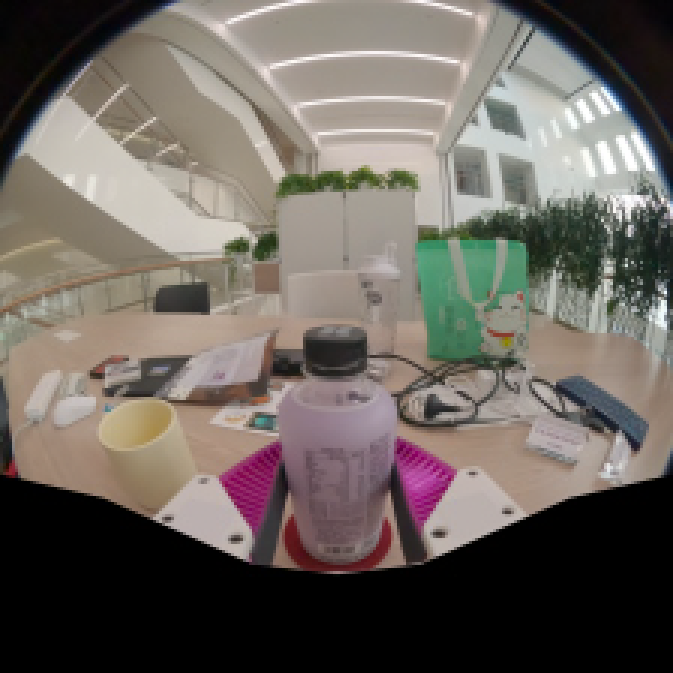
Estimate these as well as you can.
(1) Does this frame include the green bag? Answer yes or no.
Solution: yes
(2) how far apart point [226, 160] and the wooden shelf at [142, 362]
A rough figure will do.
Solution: no wooden shelf in this image
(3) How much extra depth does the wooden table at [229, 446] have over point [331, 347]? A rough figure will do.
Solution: approx. 184 millimeters
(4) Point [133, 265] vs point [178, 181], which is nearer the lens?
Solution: point [133, 265]
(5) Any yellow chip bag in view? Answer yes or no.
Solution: no
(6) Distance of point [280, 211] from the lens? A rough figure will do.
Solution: approx. 2877 millimeters
